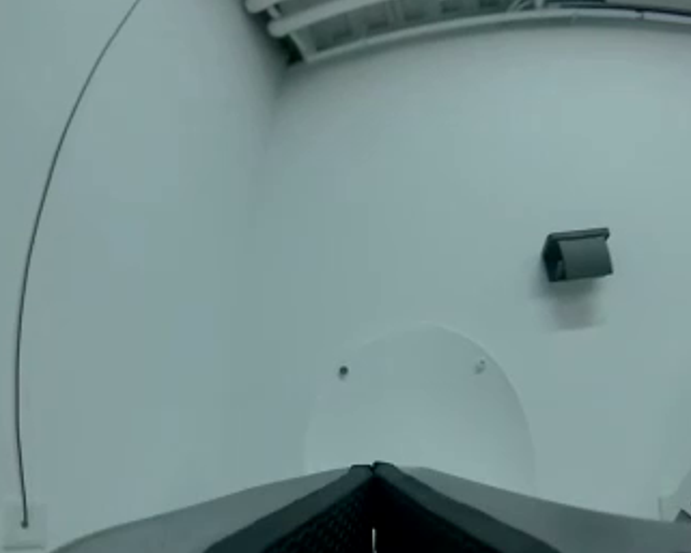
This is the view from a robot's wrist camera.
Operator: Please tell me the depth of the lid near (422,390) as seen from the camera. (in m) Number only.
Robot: 0.540
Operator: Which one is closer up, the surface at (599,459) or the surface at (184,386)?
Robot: surface at (599,459)
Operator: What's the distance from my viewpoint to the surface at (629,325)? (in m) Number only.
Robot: 0.691
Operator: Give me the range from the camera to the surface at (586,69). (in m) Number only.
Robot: 1.140
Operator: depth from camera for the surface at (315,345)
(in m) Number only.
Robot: 0.972
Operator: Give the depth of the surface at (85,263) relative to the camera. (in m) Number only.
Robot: 0.621
